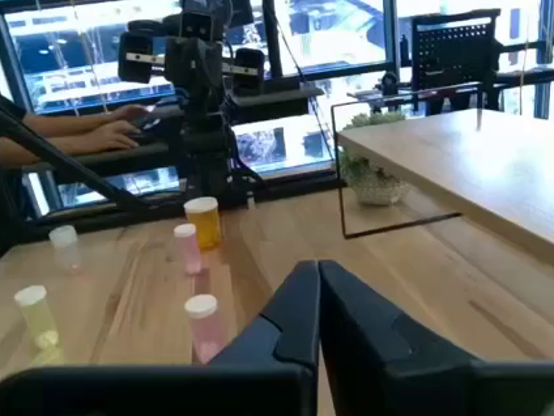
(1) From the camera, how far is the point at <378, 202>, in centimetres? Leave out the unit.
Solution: 66.5
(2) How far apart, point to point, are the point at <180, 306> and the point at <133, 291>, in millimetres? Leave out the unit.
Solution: 82
